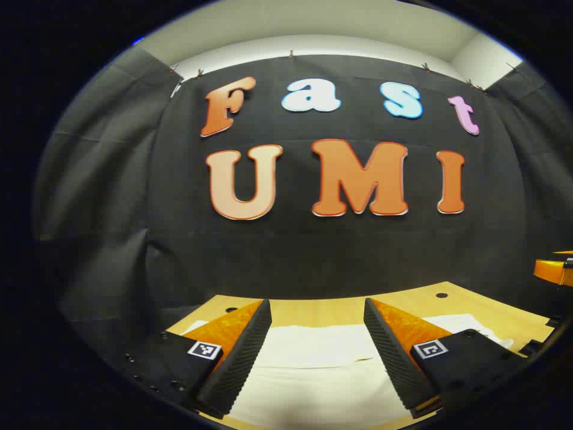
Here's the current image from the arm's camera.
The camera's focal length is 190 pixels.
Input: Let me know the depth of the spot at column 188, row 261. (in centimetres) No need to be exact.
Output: It's about 79 centimetres away.
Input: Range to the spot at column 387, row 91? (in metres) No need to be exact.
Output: 0.59 metres or so.
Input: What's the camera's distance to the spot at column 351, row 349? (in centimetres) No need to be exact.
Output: 34 centimetres or so.
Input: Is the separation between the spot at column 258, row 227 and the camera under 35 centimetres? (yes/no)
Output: no
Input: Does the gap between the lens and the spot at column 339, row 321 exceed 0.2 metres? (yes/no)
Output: yes
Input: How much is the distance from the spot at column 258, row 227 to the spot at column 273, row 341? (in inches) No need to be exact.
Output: roughly 19 inches
